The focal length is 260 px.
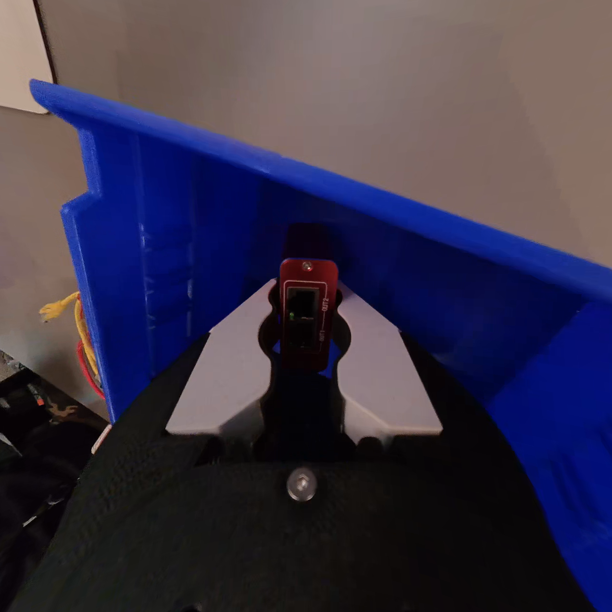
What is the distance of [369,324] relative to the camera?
97 millimetres

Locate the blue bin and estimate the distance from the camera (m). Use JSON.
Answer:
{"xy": [298, 185], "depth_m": 0.057}

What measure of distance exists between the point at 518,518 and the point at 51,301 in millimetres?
510

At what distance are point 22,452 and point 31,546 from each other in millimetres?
209

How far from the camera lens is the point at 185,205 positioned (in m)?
0.124

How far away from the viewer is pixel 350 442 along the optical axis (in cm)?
18.4

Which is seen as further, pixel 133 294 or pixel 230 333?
pixel 133 294

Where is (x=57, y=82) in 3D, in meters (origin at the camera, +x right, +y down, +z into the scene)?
(-0.194, -0.174, 0.200)

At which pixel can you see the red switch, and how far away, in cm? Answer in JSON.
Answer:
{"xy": [308, 311], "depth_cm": 10.5}

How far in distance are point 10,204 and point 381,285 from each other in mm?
433

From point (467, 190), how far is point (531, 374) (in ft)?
0.331

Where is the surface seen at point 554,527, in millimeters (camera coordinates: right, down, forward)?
(93, 83, 96)

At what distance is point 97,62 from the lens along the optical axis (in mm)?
178

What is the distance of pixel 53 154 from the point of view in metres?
0.235

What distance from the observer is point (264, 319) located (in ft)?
0.325

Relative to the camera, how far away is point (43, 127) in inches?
8.91

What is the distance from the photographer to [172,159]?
4.27 inches

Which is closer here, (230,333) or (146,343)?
(230,333)

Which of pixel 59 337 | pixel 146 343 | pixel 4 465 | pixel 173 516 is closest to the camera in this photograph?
pixel 173 516

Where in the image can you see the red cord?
[84, 367]
